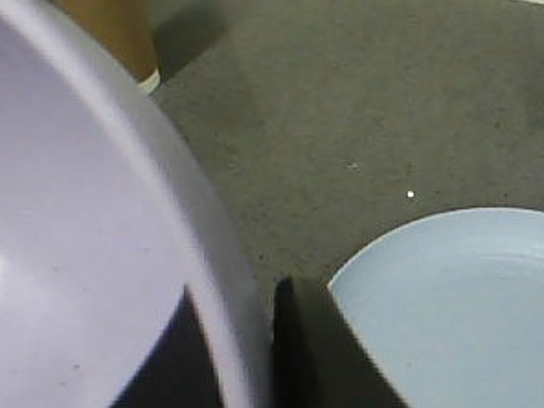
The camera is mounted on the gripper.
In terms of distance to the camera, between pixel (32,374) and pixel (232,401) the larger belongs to pixel (32,374).
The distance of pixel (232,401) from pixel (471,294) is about 0.52 metres.
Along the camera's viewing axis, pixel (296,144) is 0.76 metres out.
